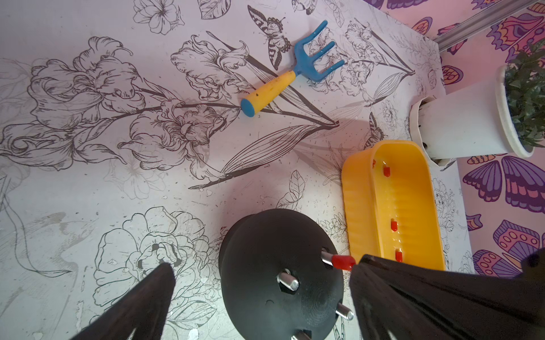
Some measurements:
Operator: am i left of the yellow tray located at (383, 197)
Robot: yes
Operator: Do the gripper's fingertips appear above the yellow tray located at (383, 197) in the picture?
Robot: no
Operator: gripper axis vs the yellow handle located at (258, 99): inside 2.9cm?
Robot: no
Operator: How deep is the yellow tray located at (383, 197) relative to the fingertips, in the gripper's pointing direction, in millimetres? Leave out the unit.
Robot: 247
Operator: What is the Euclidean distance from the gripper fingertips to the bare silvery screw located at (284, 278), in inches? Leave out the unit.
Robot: 2.0
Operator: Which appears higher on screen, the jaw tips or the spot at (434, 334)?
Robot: the jaw tips
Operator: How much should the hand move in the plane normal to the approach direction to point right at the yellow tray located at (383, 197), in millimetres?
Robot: 237 right, 132 down
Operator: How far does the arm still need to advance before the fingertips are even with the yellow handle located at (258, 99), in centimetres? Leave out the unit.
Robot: 19.8
